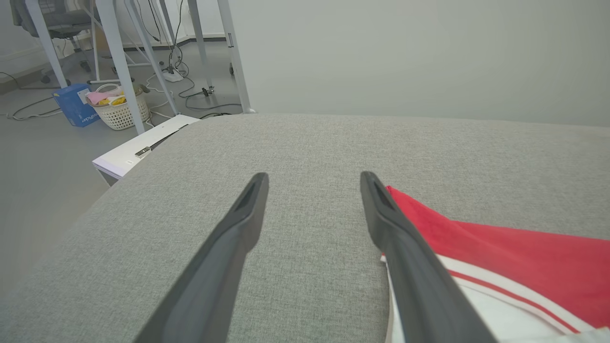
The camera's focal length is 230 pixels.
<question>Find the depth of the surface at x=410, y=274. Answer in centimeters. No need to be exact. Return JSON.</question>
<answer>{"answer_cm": 6}</answer>
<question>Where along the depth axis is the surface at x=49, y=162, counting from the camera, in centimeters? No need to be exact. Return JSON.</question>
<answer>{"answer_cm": 113}</answer>
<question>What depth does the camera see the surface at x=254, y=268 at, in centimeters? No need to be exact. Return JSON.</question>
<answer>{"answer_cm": 20}</answer>
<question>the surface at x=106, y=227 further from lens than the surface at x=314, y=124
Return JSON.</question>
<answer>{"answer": false}</answer>
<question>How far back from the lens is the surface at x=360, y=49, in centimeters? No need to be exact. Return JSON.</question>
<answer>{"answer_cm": 55}</answer>
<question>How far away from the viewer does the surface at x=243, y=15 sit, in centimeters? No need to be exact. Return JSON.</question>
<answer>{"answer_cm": 56}</answer>
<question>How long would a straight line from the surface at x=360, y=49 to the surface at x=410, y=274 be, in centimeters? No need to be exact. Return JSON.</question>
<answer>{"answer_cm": 58}</answer>
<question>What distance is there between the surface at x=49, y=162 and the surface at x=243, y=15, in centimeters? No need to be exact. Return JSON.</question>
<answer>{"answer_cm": 134}</answer>
